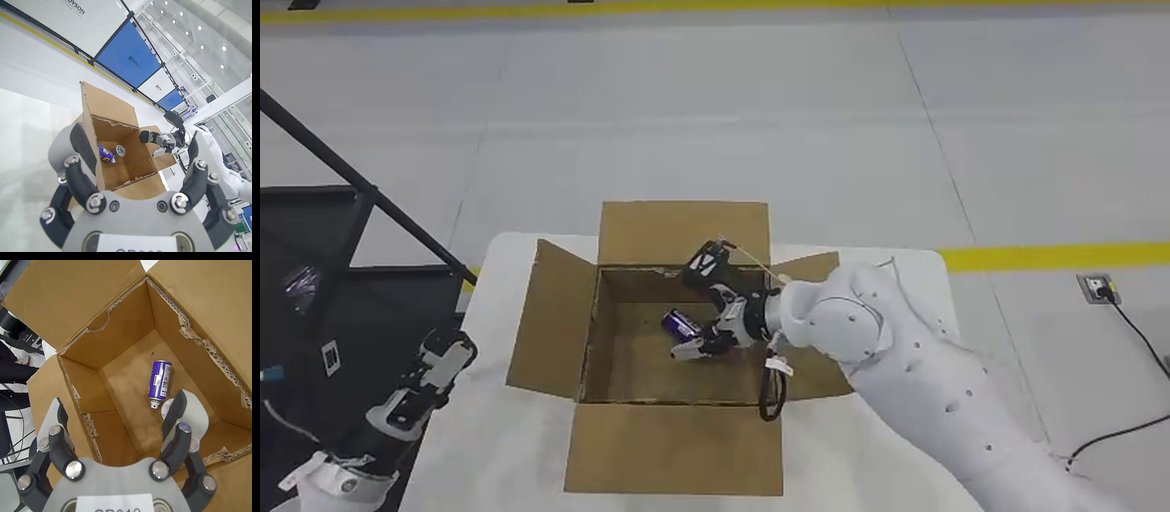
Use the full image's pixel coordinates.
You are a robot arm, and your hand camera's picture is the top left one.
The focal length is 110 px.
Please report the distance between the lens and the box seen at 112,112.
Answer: approximately 46 centimeters
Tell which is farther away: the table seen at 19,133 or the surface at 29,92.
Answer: the surface at 29,92
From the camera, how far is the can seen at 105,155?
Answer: approximately 48 centimeters
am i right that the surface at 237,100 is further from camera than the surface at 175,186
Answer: yes
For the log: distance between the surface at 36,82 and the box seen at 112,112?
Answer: approximately 123 centimeters
